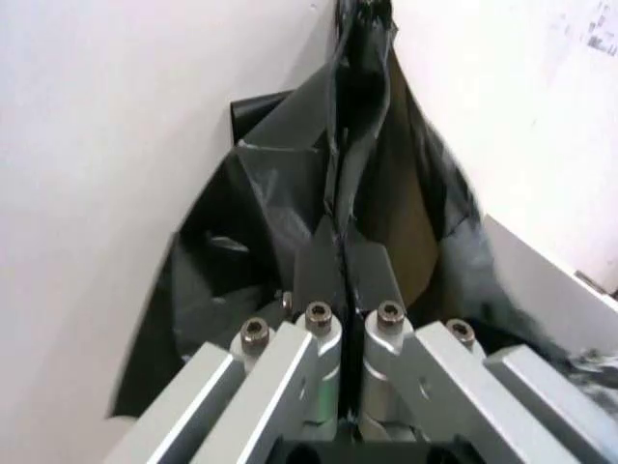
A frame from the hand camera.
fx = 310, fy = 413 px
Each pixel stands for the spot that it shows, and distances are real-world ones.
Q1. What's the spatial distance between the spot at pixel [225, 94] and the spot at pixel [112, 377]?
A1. about 0.219 metres

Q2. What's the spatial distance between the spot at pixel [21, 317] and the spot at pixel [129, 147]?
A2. about 0.129 metres

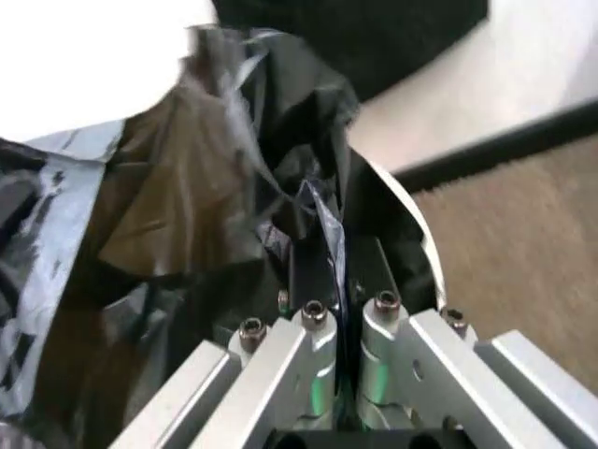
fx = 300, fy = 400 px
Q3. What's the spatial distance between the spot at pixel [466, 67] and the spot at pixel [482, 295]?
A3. about 0.251 metres

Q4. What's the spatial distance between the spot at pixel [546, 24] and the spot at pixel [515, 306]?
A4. about 0.285 metres

